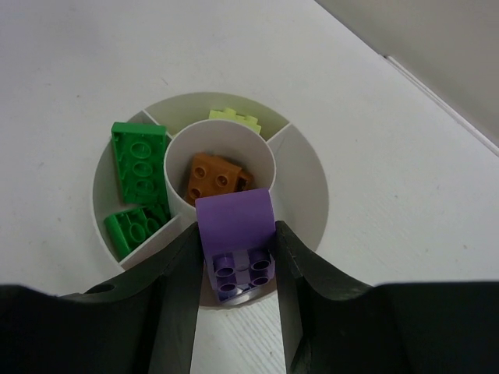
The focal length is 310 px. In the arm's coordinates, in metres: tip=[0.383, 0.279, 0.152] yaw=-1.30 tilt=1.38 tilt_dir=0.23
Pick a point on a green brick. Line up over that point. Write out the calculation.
Green brick: at (132, 226)
Where the gripper would land: (240, 229)
Error right in the image ≈ -0.060 m
Error up in the image ≈ 0.020 m
Image right, in the arm's axes = (cos(yaw), sin(yaw)) = (cos(-1.30), sin(-1.30)) = (0.267, -0.964)
Image up, in the arm's axes = (-sin(yaw), cos(yaw)) = (0.964, 0.267)
Move = error right · image right + error up · image up = -0.060 · (0.267, -0.964) + 0.020 · (0.964, 0.267) = (0.003, 0.063) m
New position = tip + move = (0.383, 0.279) + (0.003, 0.063) = (0.386, 0.342) m
Distance to move = √(0.003² + 0.063²) = 0.063 m
Already lined up (within 0.02 m)? 0.063 ≥ 0.02, so no
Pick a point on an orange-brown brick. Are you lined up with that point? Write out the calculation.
Orange-brown brick: at (214, 177)
Where the gripper would land: (240, 229)
Error right in the image ≈ -0.011 m
Error up in the image ≈ 0.050 m
Image right, in the arm's axes = (cos(yaw), sin(yaw)) = (cos(-1.30), sin(-1.30)) = (0.267, -0.964)
Image up, in the arm's axes = (-sin(yaw), cos(yaw)) = (0.964, 0.267)
Move = error right · image right + error up · image up = -0.011 · (0.267, -0.964) + 0.050 · (0.964, 0.267) = (0.045, 0.024) m
New position = tip + move = (0.383, 0.279) + (0.045, 0.024) = (0.428, 0.303) m
Distance to move = √(0.045² + 0.024²) = 0.051 m
Lined up (within 0.02 m)? 0.051 ≥ 0.02, so no
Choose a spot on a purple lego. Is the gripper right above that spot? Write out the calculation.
Purple lego: at (236, 222)
Where the gripper would land: (240, 229)
Error right in the image ≈ -0.004 m
Error up in the image ≈ -0.005 m, after correcting for the viewing angle (in raw pixels, the point is above the landing spot)
Image right, in the arm's axes = (cos(yaw), sin(yaw)) = (cos(-1.30), sin(-1.30)) = (0.267, -0.964)
Image up, in the arm's axes = (-sin(yaw), cos(yaw)) = (0.964, 0.267)
Move = error right · image right + error up · image up = -0.004 · (0.267, -0.964) + (-0.005) · (0.964, 0.267) = (-0.006, 0.003) m
New position = tip + move = (0.383, 0.279) + (-0.006, 0.003) = (0.377, 0.282) m
Distance to move = √((-0.006)² + 0.003²) = 0.007 m
Lined up (within 0.02 m)? 0.007 < 0.02, so yes
